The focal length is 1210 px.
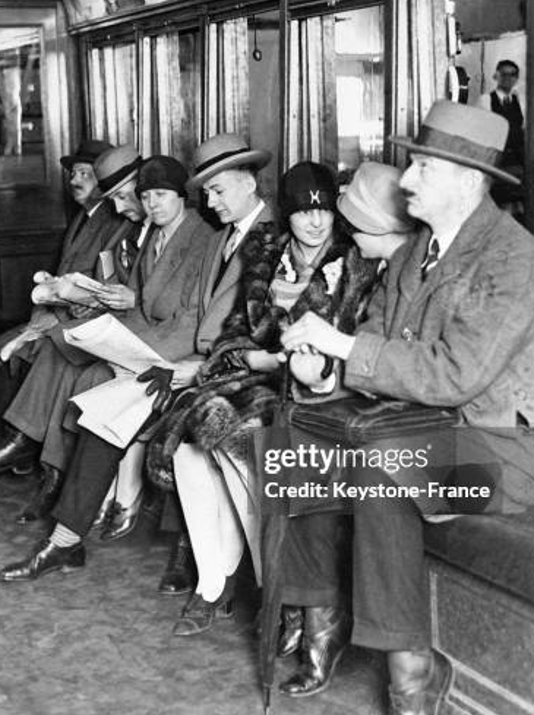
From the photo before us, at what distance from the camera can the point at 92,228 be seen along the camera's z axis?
691 cm

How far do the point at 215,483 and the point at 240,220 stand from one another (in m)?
1.22

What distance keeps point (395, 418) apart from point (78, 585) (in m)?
1.97

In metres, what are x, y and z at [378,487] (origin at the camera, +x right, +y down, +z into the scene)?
(0.32, 0.37, 3.46)

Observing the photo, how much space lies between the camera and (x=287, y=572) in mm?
3877

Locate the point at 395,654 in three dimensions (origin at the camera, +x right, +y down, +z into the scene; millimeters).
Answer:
(363, 836, 3442)

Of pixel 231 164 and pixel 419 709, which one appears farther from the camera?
pixel 231 164

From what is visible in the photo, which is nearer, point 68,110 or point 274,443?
point 274,443

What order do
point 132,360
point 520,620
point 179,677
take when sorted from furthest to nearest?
point 132,360, point 179,677, point 520,620

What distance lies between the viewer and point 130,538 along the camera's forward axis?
18.0 ft

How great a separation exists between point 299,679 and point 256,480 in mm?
732

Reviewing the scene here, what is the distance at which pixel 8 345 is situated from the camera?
6.32 metres

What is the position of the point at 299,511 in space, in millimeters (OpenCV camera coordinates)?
(99, 473, 3755)

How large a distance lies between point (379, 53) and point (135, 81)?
2445 millimetres

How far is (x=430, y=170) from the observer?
3681mm

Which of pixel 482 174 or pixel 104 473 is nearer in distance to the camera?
pixel 482 174

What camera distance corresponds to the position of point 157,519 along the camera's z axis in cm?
563

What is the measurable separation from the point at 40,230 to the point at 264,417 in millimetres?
4175

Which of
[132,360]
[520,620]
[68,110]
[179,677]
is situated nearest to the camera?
[520,620]

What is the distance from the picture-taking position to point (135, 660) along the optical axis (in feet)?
13.8

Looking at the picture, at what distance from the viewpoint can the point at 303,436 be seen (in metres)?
3.72

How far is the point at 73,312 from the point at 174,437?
1859 mm

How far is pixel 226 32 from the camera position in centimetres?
639
